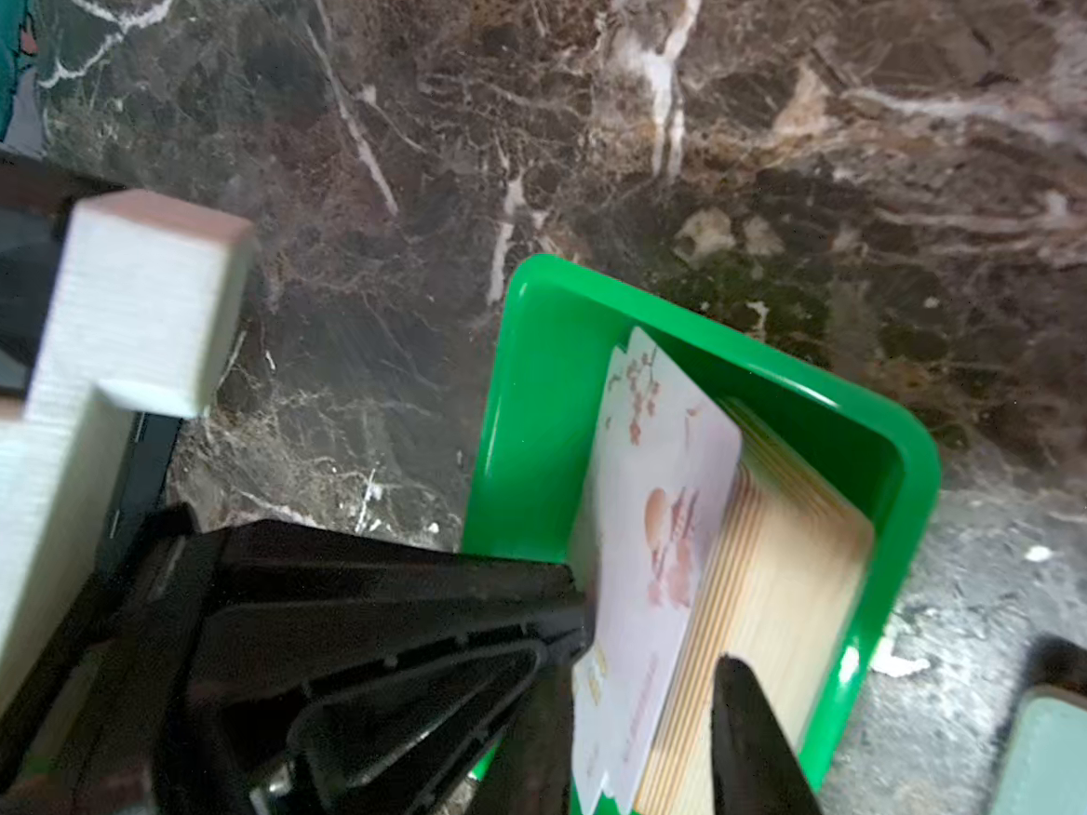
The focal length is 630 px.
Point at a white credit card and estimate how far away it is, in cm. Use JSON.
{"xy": [664, 457], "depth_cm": 13.3}
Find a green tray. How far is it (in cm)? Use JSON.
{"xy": [571, 313], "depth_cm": 14.8}
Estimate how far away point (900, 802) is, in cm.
14.7
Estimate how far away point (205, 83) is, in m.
0.29
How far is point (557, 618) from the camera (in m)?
0.15
